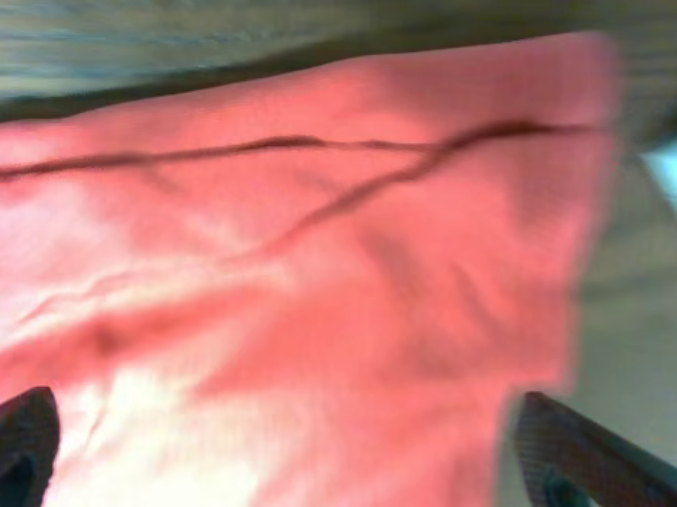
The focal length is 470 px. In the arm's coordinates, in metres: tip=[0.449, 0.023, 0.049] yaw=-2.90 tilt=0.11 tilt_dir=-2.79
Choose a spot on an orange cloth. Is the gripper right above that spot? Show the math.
Orange cloth: at (264, 258)
Going straight down, the gripper lands at: (267, 290)
Offset right in the picture ≈ -0.001 m
Offset up in the picture ≈ 0.012 m
Picture right, in the arm's axes = (cos(yaw), sin(yaw)) = (cos(-2.90), sin(-2.90)) = (-0.971, -0.239)
Picture up, in the arm's axes = (-sin(yaw), cos(yaw)) = (0.239, -0.971)
Move = offset right × picture right + offset up × picture up = -0.001 × (-0.971, -0.239) + 0.012 × (0.239, -0.971) = (0.004, -0.011) m
Goal = tip + move = (0.449, 0.023) + (0.004, -0.011) = (0.453, 0.012) m
Distance to move = √(0.004² + (-0.011)²) = 0.012 m
Lined up (within 0.02 m)? 0.012 < 0.02, so yes
